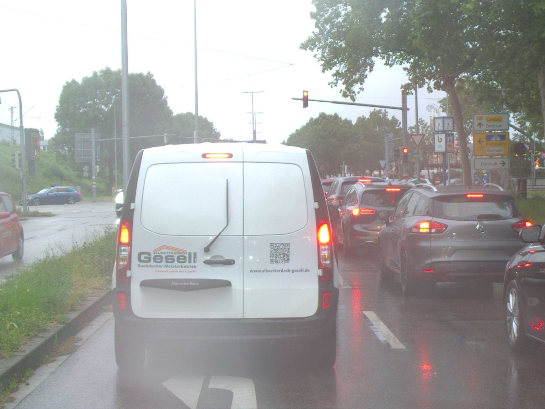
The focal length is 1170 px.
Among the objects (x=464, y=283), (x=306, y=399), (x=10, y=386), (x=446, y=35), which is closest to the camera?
(x=10, y=386)

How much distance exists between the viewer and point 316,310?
8744mm

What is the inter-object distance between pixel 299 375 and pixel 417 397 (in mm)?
928

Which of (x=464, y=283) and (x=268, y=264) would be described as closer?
(x=268, y=264)

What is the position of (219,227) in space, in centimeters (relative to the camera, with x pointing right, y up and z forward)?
(-40, -17, 873)

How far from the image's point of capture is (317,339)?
8.65 m

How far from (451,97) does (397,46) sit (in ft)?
26.5

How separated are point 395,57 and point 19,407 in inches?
1677

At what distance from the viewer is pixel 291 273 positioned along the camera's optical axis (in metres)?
8.69

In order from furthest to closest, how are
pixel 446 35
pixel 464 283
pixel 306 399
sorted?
pixel 446 35 → pixel 464 283 → pixel 306 399

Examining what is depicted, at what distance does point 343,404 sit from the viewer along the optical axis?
839 centimetres

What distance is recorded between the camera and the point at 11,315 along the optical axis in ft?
36.5

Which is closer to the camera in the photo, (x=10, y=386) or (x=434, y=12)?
(x=10, y=386)

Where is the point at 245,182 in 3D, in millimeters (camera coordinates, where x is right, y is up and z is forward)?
(-206, 160, 8730)

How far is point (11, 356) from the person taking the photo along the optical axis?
29.2 feet

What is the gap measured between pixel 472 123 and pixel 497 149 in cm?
454

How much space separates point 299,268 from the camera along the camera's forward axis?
343 inches

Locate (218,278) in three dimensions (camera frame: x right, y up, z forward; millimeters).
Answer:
(-403, -551, 8708)

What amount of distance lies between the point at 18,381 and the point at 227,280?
65.3 inches

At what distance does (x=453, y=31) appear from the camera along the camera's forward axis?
124ft

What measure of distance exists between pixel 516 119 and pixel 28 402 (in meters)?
40.4

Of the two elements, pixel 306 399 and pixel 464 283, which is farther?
pixel 464 283

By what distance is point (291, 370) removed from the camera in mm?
8657
